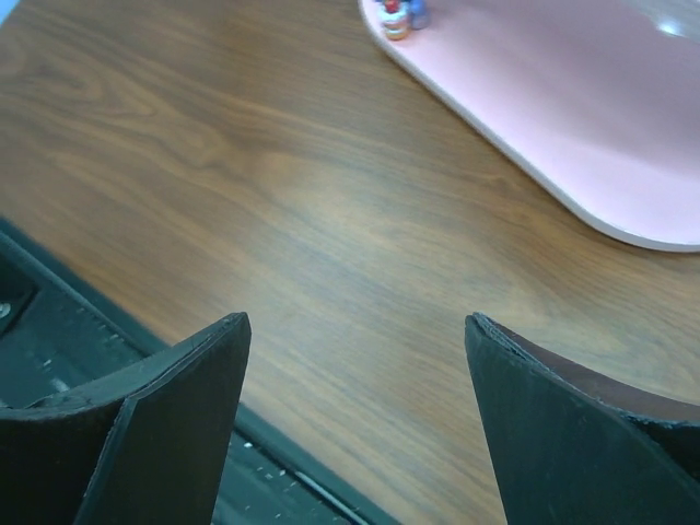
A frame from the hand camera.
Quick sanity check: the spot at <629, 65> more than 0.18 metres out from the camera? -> Yep.
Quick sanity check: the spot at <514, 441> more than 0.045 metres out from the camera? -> Yep.
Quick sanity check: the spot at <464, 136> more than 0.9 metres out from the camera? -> Nope.
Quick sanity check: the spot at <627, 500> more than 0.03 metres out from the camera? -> Yep.
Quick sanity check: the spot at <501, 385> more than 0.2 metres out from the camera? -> Nope.
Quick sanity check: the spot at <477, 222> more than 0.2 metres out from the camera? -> Yep.
